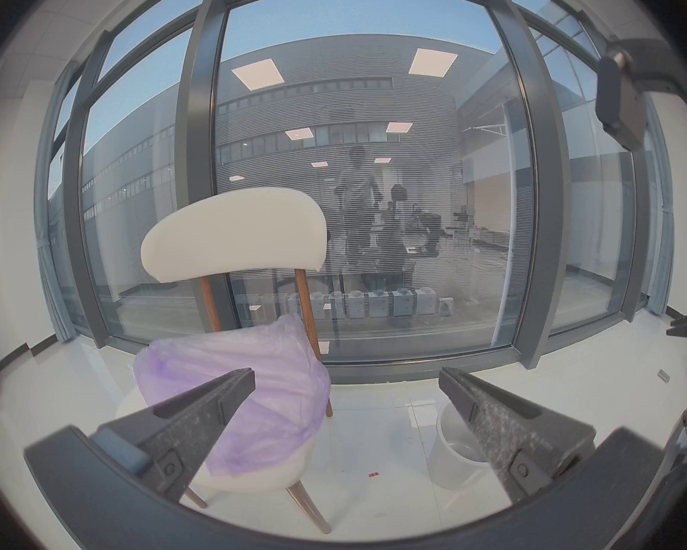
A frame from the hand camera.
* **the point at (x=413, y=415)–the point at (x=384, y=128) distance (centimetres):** 109.2
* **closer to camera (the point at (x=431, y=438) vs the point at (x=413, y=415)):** point at (x=431, y=438)
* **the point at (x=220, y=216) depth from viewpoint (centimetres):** 39.6
